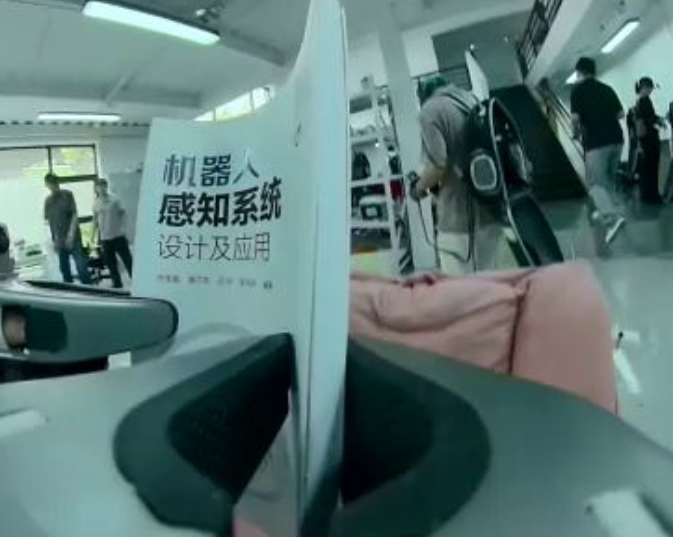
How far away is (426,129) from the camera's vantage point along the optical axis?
1.086 meters

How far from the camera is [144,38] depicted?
1.735 meters

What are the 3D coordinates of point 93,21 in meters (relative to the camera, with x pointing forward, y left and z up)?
(1.254, 2.041, 1.938)

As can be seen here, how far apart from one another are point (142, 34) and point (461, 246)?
3153mm

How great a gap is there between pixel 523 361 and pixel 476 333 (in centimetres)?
8.7

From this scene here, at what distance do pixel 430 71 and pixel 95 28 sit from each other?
6.530 meters

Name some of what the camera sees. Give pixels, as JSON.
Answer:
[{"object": "cover", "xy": [214, 223]}]

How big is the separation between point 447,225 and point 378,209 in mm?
1215

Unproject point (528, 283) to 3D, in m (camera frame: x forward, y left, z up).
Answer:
(0.453, -0.333, -0.038)

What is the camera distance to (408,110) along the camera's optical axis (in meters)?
2.348

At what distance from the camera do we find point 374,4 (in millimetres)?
1922

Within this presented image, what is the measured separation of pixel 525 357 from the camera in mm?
414

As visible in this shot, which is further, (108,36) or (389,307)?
(108,36)

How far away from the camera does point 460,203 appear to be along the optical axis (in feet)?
3.907

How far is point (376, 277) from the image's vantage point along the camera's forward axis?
0.596 m

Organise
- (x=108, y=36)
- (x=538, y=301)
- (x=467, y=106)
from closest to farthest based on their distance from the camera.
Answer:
1. (x=538, y=301)
2. (x=467, y=106)
3. (x=108, y=36)

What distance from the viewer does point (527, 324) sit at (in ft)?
1.392

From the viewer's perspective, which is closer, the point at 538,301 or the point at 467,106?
the point at 538,301
